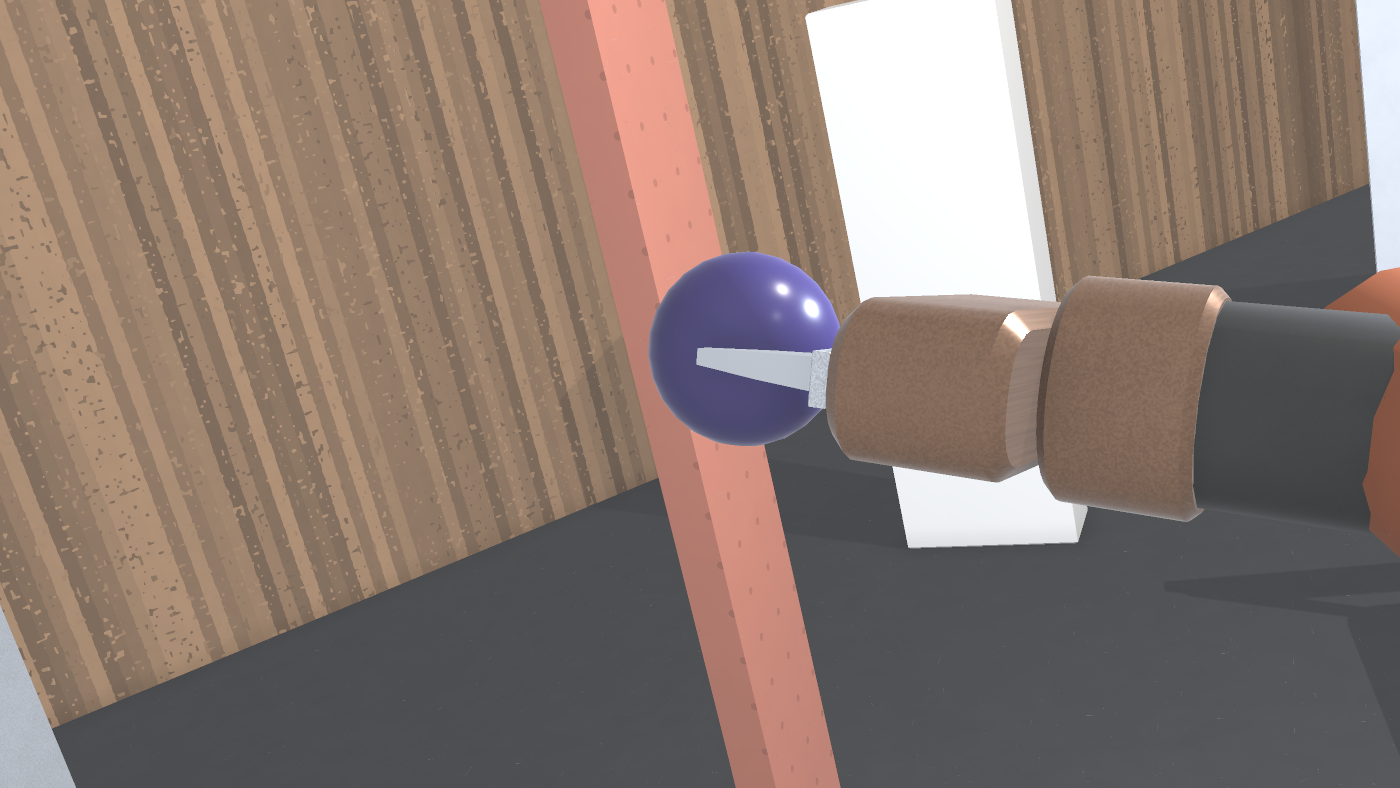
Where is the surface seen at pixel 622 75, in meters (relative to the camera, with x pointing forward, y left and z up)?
(1.060, 0.062, 0.255)

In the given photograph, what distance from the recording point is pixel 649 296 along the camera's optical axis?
3.570 feet

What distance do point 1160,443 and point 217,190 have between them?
2.46m

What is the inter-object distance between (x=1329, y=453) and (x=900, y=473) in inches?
81.35

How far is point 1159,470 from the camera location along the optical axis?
36.0 cm

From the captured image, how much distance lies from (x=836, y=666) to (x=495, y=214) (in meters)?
1.27

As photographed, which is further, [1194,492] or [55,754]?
[55,754]

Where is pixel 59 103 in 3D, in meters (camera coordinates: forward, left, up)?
(2.387, 1.157, 0.525)

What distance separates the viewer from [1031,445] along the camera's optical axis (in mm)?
375

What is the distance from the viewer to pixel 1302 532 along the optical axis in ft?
7.12

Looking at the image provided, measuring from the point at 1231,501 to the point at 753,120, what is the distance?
2.82 m

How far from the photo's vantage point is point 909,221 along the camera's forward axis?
7.286ft

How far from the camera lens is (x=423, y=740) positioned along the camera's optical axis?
2166 mm

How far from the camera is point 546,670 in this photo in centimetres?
230.4

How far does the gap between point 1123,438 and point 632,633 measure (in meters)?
2.06

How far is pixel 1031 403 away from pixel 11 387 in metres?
2.45

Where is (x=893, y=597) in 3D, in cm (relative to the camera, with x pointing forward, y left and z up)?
(227.4, -33.3, -35.0)

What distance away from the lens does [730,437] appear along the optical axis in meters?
0.44

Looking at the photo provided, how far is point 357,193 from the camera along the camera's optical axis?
267.3 centimetres
